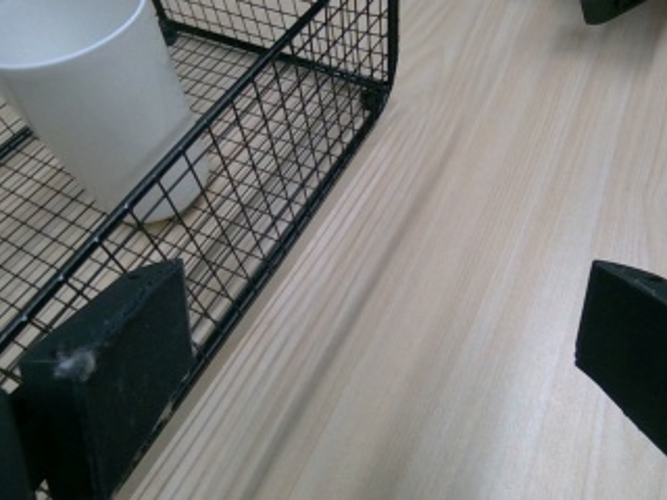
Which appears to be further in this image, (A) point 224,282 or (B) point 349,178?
(B) point 349,178

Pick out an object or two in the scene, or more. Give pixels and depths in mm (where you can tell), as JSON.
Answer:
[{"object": "cup", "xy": [90, 98], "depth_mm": 175}, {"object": "mesh", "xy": [246, 157]}]

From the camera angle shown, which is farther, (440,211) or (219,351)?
(440,211)

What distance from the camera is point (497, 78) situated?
1.025 feet

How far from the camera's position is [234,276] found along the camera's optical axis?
238mm

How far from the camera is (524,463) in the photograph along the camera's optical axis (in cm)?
18.1

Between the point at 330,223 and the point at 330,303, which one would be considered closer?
the point at 330,303

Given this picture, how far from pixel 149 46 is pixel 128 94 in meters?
0.021

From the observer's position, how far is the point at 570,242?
235 mm

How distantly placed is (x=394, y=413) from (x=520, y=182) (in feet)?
0.499

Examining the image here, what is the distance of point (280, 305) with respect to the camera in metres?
0.228

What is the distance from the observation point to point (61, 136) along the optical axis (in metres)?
0.188

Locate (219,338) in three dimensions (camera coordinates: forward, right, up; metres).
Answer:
(0.212, -0.053, -0.041)

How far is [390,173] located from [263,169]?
7.7 centimetres

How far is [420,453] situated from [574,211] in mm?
155

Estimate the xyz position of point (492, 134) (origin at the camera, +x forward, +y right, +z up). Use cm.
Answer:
(28.3, 10.1, 7.3)

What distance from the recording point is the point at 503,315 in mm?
216

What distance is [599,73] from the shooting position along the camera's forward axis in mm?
307
